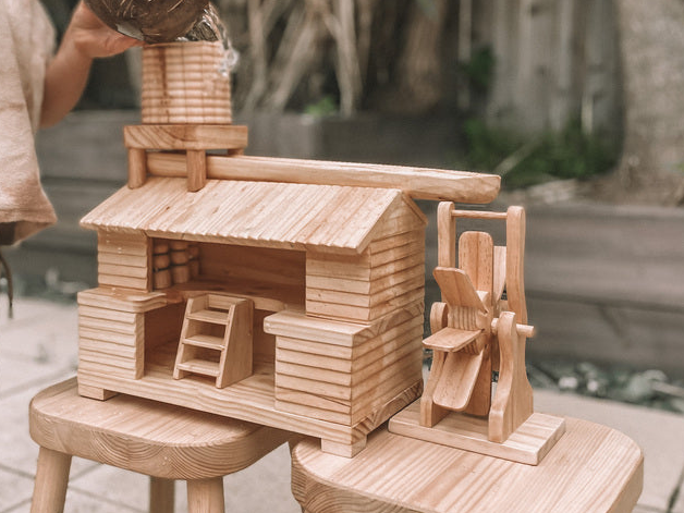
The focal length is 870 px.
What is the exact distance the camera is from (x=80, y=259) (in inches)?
135

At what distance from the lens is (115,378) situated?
1.08m

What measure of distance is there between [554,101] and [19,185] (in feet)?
8.43

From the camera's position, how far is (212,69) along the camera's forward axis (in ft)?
3.57

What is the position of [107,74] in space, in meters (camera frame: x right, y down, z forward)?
(-1.05, -0.81, 3.78)

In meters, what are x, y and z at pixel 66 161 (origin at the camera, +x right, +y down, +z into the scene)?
(-1.08, -0.37, 3.32)

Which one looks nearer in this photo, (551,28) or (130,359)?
(130,359)

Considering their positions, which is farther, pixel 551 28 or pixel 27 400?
pixel 551 28

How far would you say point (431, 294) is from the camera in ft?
8.68

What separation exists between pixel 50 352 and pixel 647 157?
1971 millimetres

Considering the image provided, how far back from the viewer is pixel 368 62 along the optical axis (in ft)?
10.8

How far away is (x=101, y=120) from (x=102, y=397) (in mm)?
2309

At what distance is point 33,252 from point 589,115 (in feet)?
7.45

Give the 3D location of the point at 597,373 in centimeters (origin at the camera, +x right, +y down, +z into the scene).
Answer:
(71, 32, 248)

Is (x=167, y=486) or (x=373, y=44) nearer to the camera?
(x=167, y=486)

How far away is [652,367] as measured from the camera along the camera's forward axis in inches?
96.4

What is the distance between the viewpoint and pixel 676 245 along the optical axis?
238 cm

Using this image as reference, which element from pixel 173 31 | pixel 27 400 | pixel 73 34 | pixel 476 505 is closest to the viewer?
pixel 476 505

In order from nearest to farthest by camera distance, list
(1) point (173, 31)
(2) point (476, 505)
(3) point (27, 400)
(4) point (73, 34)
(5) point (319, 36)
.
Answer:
1. (2) point (476, 505)
2. (1) point (173, 31)
3. (4) point (73, 34)
4. (3) point (27, 400)
5. (5) point (319, 36)

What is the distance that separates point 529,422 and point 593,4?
2.57 meters

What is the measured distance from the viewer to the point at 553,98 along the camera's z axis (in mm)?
3338

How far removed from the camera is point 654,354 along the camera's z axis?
244 centimetres

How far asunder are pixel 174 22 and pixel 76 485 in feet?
3.74
